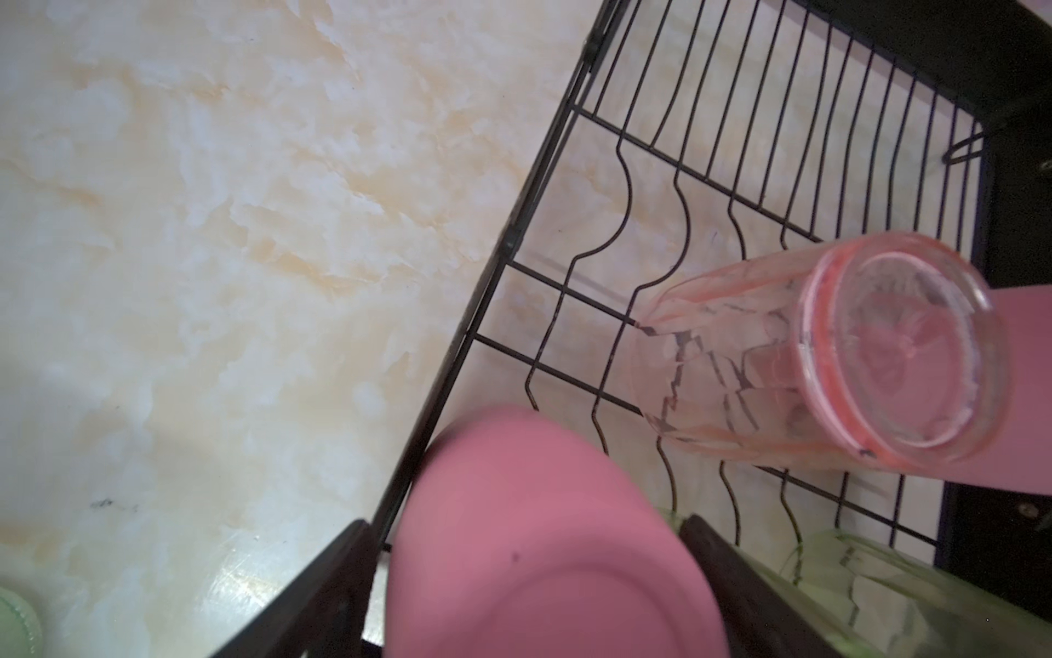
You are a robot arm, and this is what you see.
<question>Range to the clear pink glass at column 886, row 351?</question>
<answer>10.4 cm</answer>
